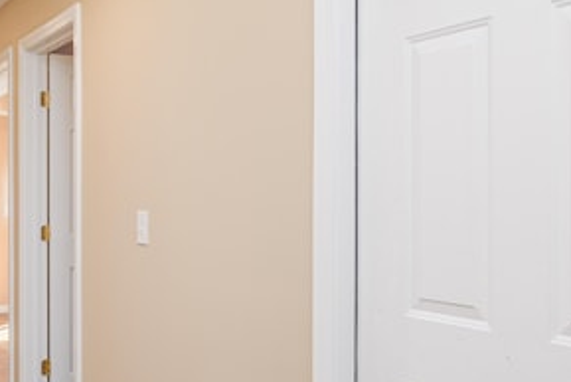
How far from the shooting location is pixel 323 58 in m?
1.65

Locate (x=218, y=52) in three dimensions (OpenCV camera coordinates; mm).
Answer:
(-212, -433, 2072)

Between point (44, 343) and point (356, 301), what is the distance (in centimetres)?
269

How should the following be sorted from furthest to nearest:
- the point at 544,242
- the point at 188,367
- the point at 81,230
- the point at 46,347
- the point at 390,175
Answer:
the point at 46,347 > the point at 81,230 > the point at 188,367 > the point at 390,175 > the point at 544,242

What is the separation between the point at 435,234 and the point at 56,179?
2.83 metres

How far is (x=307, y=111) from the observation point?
173 centimetres

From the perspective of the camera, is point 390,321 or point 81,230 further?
point 81,230

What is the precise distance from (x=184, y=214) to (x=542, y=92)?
1.30 m

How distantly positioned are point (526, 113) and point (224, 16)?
1.07 metres

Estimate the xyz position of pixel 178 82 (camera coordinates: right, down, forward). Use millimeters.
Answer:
(-369, -374, 2271)

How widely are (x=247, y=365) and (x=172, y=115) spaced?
897 mm

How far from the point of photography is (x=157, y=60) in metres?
2.40

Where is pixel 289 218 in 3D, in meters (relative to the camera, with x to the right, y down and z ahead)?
(0.01, 0.08, 1.80)

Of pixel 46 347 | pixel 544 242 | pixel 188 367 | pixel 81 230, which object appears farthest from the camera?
pixel 46 347

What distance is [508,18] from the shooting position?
52.4 inches

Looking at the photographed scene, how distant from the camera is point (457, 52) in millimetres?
1427

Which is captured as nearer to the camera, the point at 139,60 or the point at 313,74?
the point at 313,74

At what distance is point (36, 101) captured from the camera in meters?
3.68

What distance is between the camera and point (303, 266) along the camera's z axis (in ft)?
5.74

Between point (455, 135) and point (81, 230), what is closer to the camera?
point (455, 135)

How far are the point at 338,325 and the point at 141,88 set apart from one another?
1.31m

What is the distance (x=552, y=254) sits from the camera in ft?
4.16

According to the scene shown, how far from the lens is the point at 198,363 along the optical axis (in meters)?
2.19
